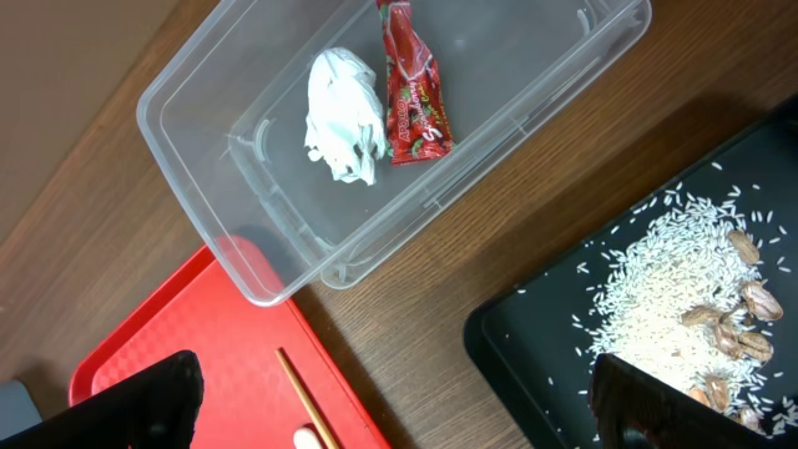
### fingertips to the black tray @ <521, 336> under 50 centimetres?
yes

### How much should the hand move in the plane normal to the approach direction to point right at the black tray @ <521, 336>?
right: 9.5 centimetres and down: 13.3 centimetres

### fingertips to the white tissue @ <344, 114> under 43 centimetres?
yes

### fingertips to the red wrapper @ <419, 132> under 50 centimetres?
yes

